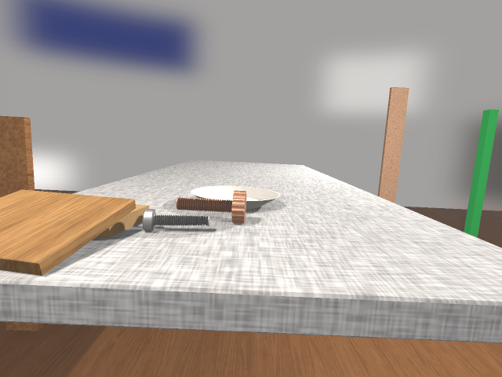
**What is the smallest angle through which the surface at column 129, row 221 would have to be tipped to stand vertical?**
0°

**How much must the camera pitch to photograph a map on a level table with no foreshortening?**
81°

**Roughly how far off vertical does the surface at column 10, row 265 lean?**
11°

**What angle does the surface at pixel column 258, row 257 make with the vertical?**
90°

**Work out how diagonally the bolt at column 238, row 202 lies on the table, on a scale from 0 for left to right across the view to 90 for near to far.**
3°

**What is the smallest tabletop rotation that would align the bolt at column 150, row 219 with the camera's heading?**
83°

